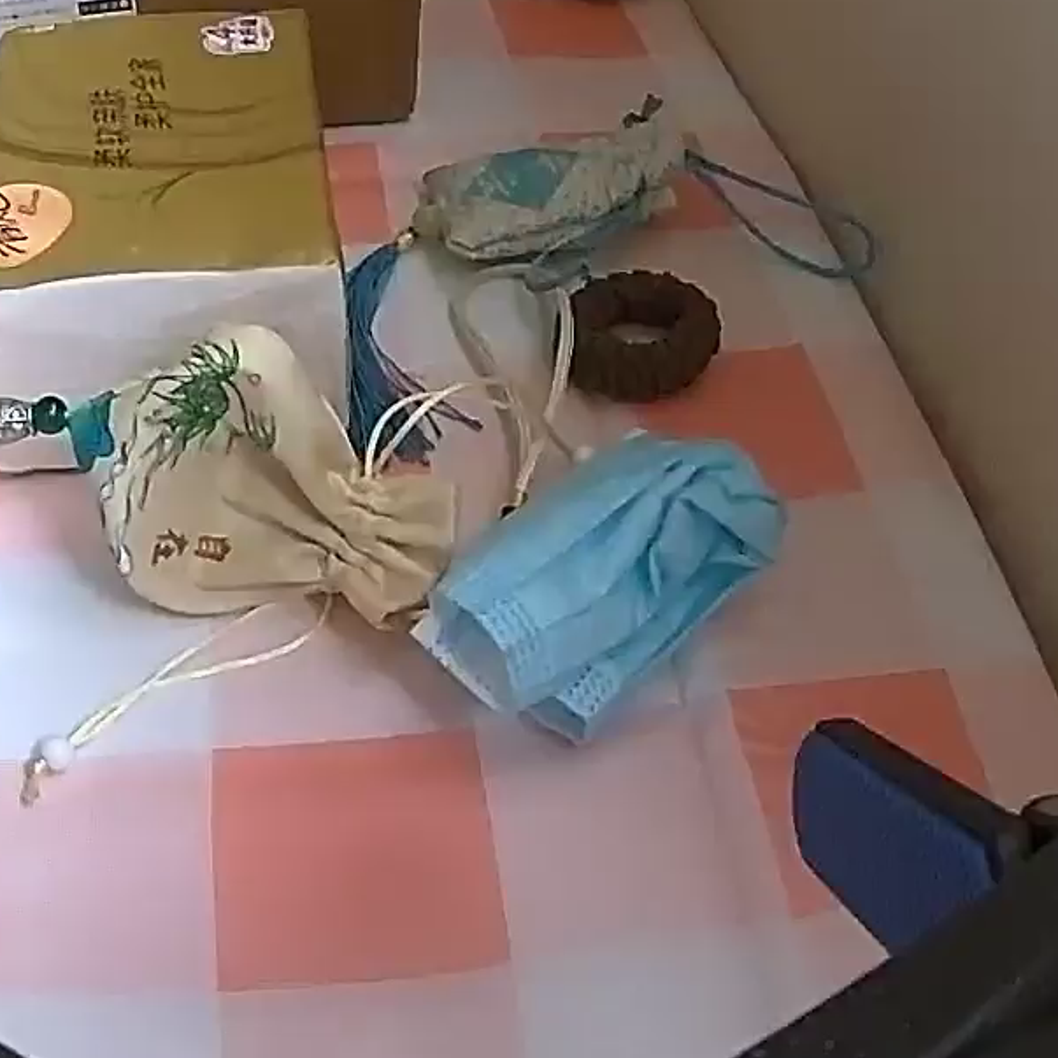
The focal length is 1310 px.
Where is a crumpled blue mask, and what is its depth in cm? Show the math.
Location: (609, 578)
Edge pixels: (532, 499), (680, 649)
Span in pixels = √((680 − 532)² + (649 − 499)²) = 211 px
Physical span ≈ 4.6 cm
Depth = focal length × physical span ÷ span in pixels = 1310 × 4.6 ÷ 211 = 28.6 cm
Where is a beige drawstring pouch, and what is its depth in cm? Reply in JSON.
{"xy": [250, 499], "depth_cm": 28.6}
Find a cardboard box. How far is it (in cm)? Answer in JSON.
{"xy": [109, 42], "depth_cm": 36.6}
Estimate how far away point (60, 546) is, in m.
0.310
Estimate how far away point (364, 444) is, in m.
0.334
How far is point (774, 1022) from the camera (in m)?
0.221
